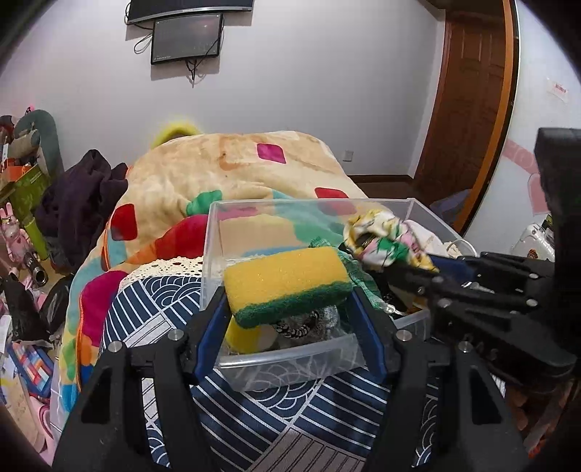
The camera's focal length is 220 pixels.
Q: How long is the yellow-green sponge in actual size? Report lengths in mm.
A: 60 millimeters.
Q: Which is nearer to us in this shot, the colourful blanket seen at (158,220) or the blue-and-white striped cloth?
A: The blue-and-white striped cloth.
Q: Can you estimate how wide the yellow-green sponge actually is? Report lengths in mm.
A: 32 millimeters.
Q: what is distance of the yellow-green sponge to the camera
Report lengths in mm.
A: 101 millimeters.
